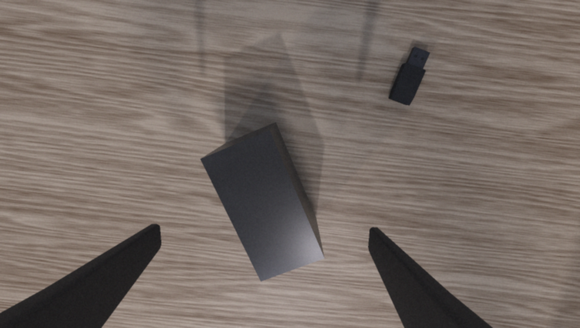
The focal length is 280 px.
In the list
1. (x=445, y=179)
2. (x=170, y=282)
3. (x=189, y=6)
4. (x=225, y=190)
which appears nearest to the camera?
(x=225, y=190)

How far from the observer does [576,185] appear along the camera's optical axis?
22.3 centimetres

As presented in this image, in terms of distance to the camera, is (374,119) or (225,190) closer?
(225,190)

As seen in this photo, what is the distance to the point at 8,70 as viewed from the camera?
20.7 cm

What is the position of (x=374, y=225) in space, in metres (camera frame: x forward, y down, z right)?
(0.232, 0.051, 0.070)

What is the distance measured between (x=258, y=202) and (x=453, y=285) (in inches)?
7.82

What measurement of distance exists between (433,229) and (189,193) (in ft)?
0.666

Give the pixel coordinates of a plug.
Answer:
(409, 77)

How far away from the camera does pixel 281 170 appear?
0.160 m

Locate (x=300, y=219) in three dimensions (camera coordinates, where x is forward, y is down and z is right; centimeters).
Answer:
(16.6, 3.3, 0.6)

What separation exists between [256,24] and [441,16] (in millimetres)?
130

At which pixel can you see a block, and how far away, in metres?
[265,201], 0.164 metres

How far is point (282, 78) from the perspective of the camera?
8.15 inches

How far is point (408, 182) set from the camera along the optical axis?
22.4 centimetres

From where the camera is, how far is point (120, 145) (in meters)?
0.219

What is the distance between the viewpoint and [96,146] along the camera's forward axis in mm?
219

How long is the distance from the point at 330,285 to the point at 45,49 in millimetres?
288

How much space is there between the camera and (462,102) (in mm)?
210

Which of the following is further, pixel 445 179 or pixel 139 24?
pixel 445 179
